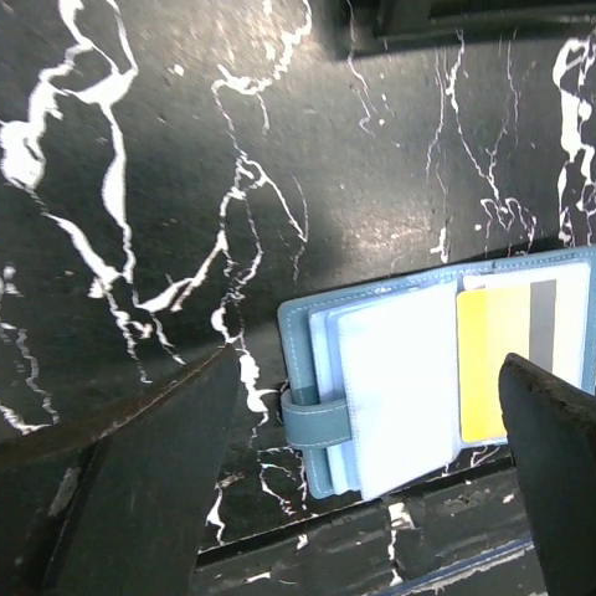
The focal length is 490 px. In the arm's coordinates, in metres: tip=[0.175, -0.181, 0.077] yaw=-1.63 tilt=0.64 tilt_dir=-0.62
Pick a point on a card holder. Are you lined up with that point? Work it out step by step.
Card holder: pixel (319, 427)
Spot straight below the gripper: (318, 306)
Gap right in the picture ≈ -0.005 m
Gap up in the picture ≈ -0.051 m
Picture right, in the arm's axes = (cos(yaw), sin(yaw)) = (cos(-1.63), sin(-1.63)) = (-0.059, -0.998)
Picture up, in the arm's axes = (-sin(yaw), cos(yaw)) = (0.998, -0.059)
Move = gap right × picture right + gap up × picture up = -0.005 × (-0.059, -0.998) + (-0.051) × (0.998, -0.059) = (-0.051, 0.008) m
Goal = tip + move = (0.175, -0.181) + (-0.051, 0.008) = (0.124, -0.173) m
Distance to move = √((-0.051)² + 0.008²) = 0.052 m
Lined up (within 0.02 m)? 0.052 ≥ 0.02, so no
